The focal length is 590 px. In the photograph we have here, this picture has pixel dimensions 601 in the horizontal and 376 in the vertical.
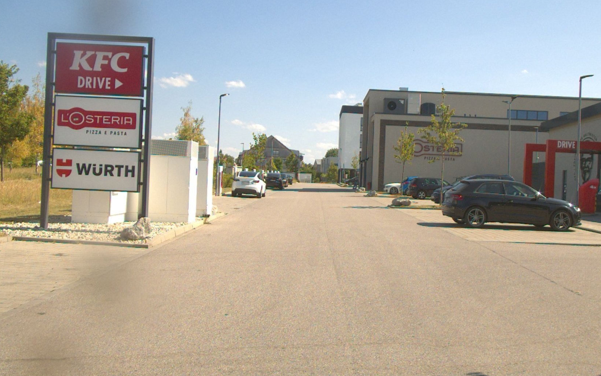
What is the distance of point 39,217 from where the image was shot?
16476mm

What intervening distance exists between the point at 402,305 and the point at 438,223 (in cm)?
1183

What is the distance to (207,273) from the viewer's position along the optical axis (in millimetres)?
9186

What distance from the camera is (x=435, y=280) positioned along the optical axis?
28.4 feet

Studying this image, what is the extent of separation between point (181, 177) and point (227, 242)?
408 centimetres

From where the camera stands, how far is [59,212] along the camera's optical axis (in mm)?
19013

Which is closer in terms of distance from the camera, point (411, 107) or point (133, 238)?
point (133, 238)

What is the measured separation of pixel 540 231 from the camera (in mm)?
16628

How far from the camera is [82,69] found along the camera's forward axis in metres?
13.7

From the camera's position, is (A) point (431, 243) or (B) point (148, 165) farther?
(B) point (148, 165)

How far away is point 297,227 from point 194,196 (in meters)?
3.17

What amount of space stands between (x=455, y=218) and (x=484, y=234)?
371 cm

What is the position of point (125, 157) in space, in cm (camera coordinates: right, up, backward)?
(-401, 66, -1365)

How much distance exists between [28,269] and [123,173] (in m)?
4.47

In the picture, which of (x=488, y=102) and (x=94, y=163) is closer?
(x=94, y=163)

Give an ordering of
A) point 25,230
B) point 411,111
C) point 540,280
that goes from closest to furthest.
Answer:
point 540,280, point 25,230, point 411,111

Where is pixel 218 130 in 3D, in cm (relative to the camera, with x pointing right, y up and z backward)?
(-510, 341, -3701)

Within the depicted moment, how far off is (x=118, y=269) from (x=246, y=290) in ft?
8.76

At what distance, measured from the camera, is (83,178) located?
13.7 m

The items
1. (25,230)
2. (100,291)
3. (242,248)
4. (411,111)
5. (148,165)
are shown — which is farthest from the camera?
(411,111)

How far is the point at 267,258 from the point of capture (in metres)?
10.9

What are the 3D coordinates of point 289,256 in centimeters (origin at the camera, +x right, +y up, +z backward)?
(-21, -122, -1102)

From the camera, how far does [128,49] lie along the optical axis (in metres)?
13.6
